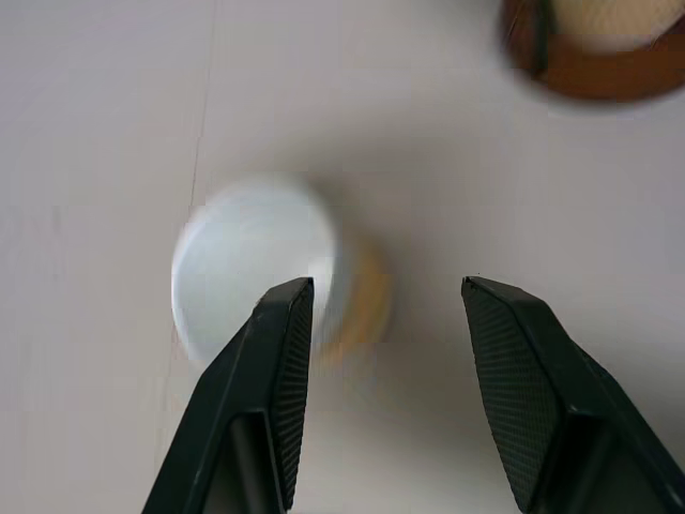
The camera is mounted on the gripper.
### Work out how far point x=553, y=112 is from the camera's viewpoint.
8.1 inches

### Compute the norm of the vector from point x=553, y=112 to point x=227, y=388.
8.2 inches

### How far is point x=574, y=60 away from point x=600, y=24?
0.7 inches

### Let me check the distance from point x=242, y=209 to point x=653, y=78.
7.5 inches

